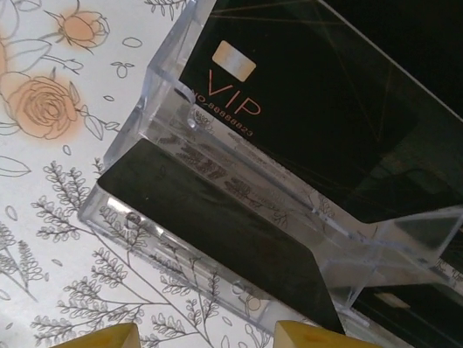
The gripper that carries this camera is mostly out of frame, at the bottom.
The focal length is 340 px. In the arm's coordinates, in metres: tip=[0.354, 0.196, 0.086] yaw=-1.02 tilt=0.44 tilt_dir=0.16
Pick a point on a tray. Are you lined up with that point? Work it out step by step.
Tray: at (146, 105)
Spot straight below the gripper: (179, 278)
Error right in the picture: about -0.014 m
Error up in the picture: about 0.081 m
Picture right, in the arm's axes = (cos(yaw), sin(yaw)) = (cos(-1.02), sin(-1.02)) = (0.523, -0.852)
Picture up, in the arm's axes = (-sin(yaw), cos(yaw)) = (0.852, 0.523)
Move = error right * picture right + error up * picture up = -0.014 * (0.523, -0.852) + 0.081 * (0.852, 0.523) = (0.062, 0.054) m
Goal = tip + move = (0.354, 0.196) + (0.062, 0.054) = (0.416, 0.250) m
Distance to move = sqrt(0.062^2 + 0.054^2) = 0.082 m
Lined up (within 0.02 m)? 0.082 >= 0.02, so no
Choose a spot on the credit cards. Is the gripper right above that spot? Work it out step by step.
Credit cards: at (314, 94)
Spot straight below the gripper: (179, 278)
Error right in the picture: about 0.029 m
Error up in the picture: about 0.064 m
Picture right, in the arm's axes = (cos(yaw), sin(yaw)) = (cos(-1.02), sin(-1.02)) = (0.523, -0.852)
Picture up, in the arm's axes = (-sin(yaw), cos(yaw)) = (0.852, 0.523)
Move = error right * picture right + error up * picture up = 0.029 * (0.523, -0.852) + 0.064 * (0.852, 0.523) = (0.070, 0.009) m
Goal = tip + move = (0.354, 0.196) + (0.070, 0.009) = (0.424, 0.205) m
Distance to move = sqrt(0.070^2 + 0.009^2) = 0.071 m
Lined up (within 0.02 m)? 0.071 >= 0.02, so no
